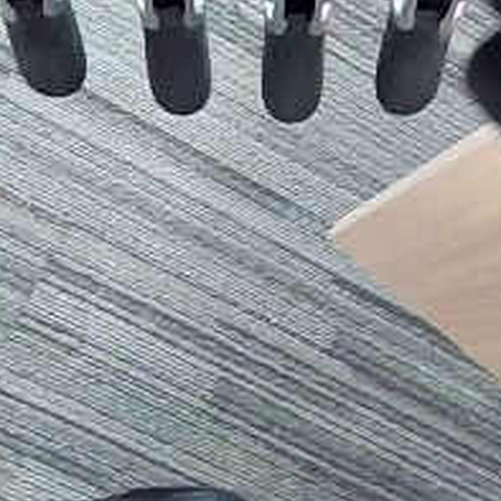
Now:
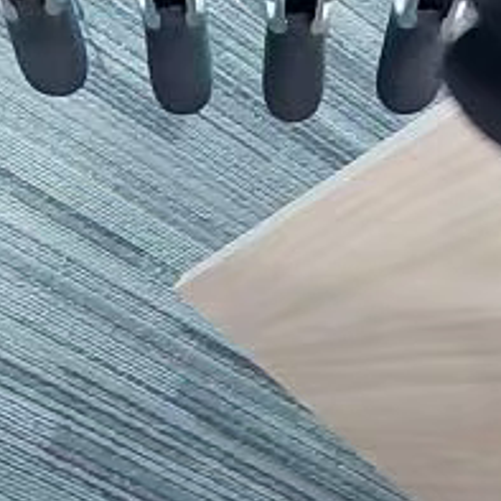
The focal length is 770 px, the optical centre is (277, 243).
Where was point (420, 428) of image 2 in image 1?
out of view
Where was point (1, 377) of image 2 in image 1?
[161, 331]
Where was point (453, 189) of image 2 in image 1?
out of view
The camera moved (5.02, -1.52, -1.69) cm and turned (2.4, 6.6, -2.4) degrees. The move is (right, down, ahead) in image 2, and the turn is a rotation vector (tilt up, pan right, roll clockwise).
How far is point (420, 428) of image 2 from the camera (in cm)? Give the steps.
Match in image 1: out of view, so can't triangulate
Estimated depth ≈ 50.1 cm
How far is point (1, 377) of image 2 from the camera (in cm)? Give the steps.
Match in image 1: (161, 331)
Lens distortion: small
Corrected for the turn = (161, 331) rotated by (-2.4, -6.6, 2.4) degrees = (63, 359)
Shift in x = 63 - 1 = 62 px
Pixels from centre = 63 - 277 = -214 px
Depth = (focal length × move right - pixels from centre × move ahead) / shift = (770 × 5.02 - (-214) × (-1.69)) / 62 = (3865.4 - 361.66) / 62 = 3503.74 / 62 = 56.5 cm
